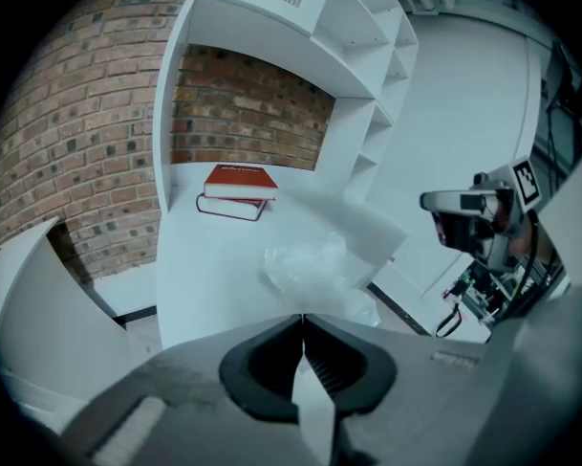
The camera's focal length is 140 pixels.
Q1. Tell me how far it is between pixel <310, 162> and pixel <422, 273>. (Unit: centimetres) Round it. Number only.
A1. 114

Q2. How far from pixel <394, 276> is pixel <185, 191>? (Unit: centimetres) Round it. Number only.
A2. 144

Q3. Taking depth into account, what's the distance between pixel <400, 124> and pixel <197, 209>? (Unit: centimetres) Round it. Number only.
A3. 127

